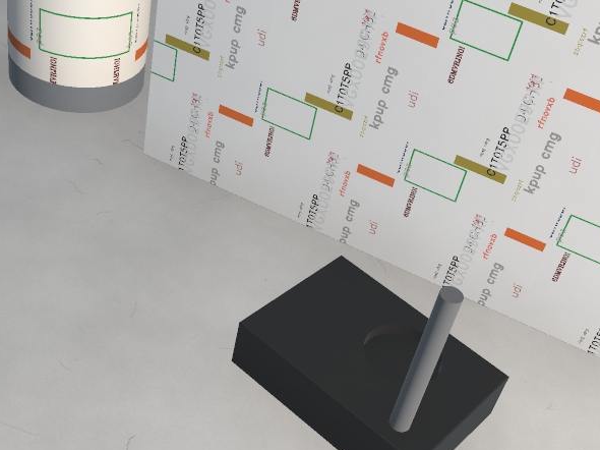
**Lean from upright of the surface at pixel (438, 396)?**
90°.

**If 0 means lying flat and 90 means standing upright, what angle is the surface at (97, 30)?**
90°.

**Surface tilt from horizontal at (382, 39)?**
90°.

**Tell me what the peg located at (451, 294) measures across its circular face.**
0.8 cm.

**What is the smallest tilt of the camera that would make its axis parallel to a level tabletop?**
39°.

